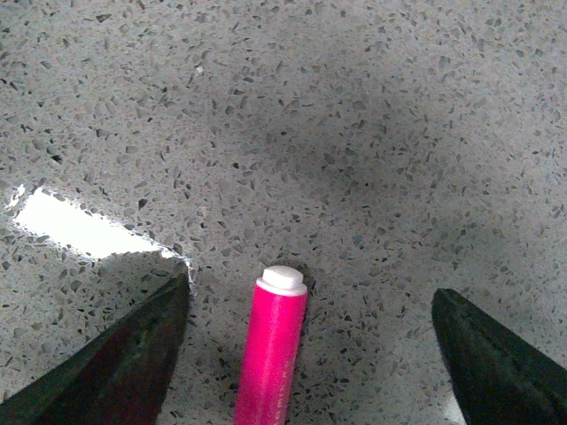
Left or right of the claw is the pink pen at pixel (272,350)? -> Left
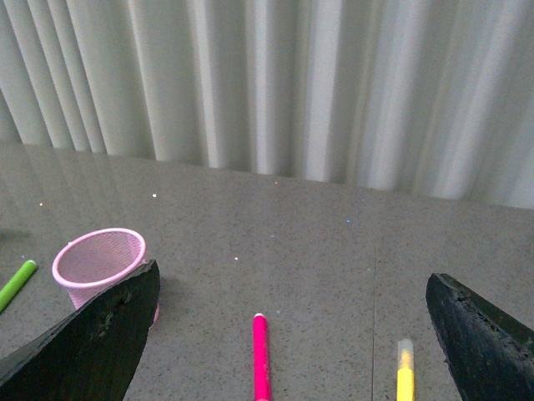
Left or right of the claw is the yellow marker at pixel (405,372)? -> Right
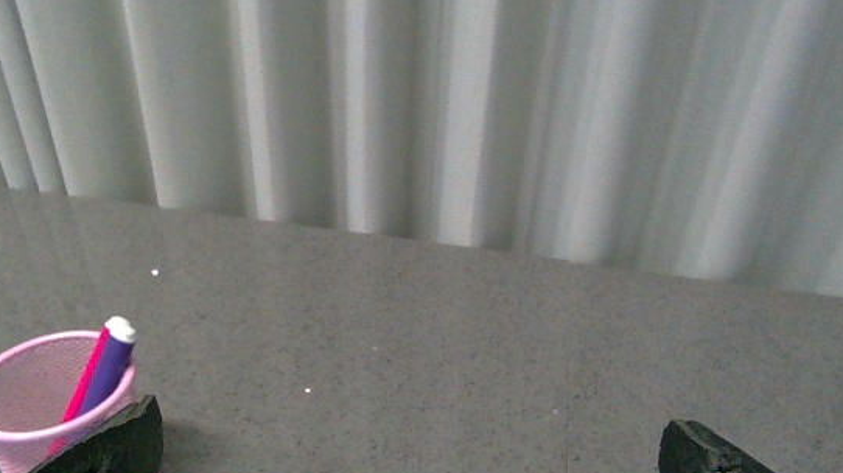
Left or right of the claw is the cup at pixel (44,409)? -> Left
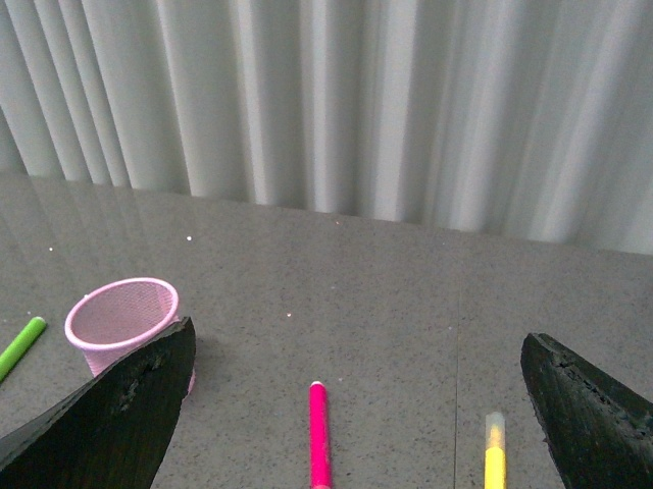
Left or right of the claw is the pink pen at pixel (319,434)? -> Left
